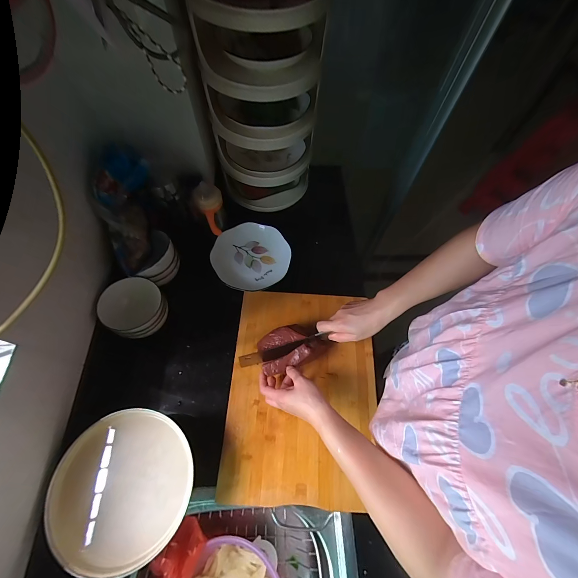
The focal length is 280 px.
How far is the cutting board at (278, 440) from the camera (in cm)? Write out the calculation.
Opposite edges: (295, 293), (295, 505)
Actual size: about 42.5 cm
Size in the image = 505 - 293 = 212 px
Depth = focal length * actual size / size in the image = 280 * 42.5 / 212 = 56.1 cm
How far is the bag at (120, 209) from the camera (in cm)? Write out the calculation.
Opposite edges: (123, 145), (127, 275)
Actual size: about 25.7 cm
Size in the image = sqrt((127 - 123)^2 + (275 - 145)^2) = 130 px
Depth = focal length * actual size / size in the image = 280 * 25.7 / 130 = 55.4 cm
